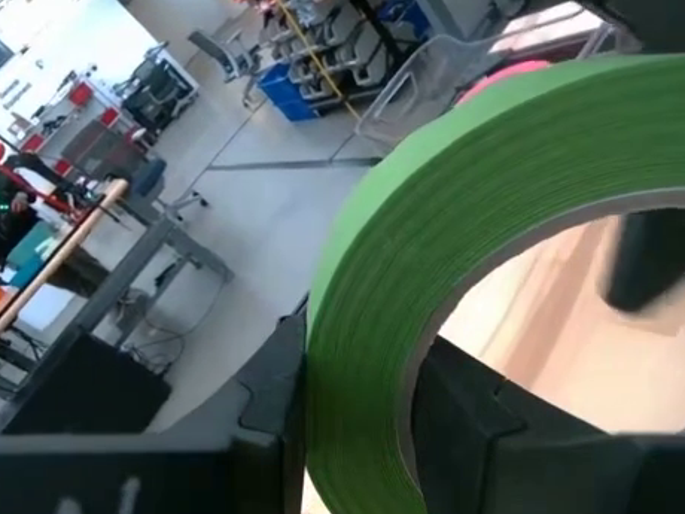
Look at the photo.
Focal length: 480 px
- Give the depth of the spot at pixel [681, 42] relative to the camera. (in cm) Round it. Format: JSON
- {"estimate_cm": 11}
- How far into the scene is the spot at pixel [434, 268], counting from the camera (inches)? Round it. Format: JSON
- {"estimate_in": 3}
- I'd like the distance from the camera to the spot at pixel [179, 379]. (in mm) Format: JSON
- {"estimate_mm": 2490}
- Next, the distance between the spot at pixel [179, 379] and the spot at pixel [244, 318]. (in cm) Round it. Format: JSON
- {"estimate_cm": 49}
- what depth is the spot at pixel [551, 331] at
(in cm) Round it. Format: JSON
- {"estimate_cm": 37}
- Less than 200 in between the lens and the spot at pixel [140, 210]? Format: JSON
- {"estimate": true}
